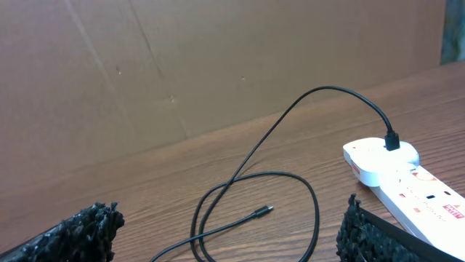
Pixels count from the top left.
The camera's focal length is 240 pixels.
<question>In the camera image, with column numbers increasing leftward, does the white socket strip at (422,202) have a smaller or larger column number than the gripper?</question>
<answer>smaller</answer>
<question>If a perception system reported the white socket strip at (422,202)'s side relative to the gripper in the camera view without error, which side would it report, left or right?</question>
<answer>right</answer>
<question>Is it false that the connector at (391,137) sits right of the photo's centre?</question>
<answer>no</answer>
